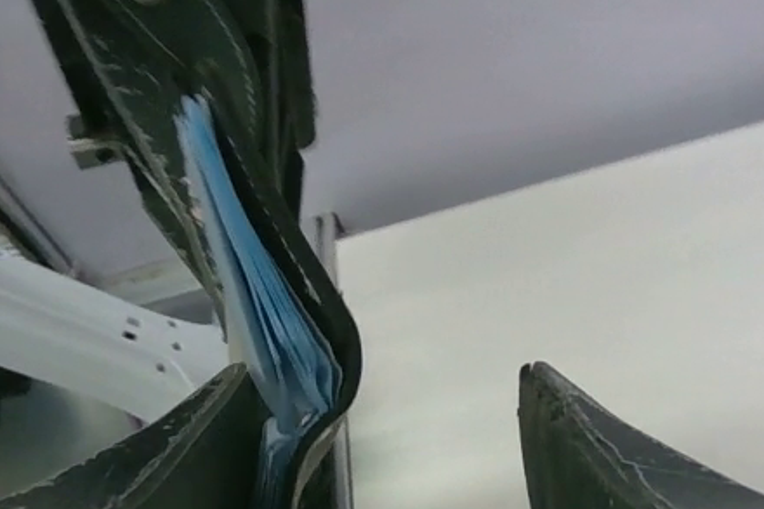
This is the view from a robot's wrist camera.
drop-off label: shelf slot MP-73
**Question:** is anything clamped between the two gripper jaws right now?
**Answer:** no, the jaws look open

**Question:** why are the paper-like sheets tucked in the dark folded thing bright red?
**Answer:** they aren't red, they're light blue.

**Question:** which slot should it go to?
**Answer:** slot MP-73

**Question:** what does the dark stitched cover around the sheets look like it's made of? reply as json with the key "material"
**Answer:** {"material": "leather or faux leather"}

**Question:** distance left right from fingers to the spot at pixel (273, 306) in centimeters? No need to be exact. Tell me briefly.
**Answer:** 2cm left.

